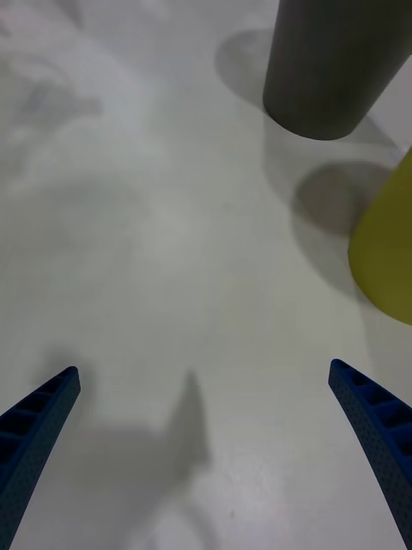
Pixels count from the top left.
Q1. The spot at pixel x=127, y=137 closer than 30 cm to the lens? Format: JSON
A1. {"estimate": false}

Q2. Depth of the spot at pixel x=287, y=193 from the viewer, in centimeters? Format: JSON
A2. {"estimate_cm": 43.8}

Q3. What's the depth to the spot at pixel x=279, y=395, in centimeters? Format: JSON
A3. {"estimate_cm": 32.2}

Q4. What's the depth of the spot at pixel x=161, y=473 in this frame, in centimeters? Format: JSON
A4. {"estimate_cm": 27.6}

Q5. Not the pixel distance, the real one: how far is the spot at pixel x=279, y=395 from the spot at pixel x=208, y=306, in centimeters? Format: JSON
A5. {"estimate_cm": 11.1}

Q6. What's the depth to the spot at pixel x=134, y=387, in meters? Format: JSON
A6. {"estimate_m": 0.303}

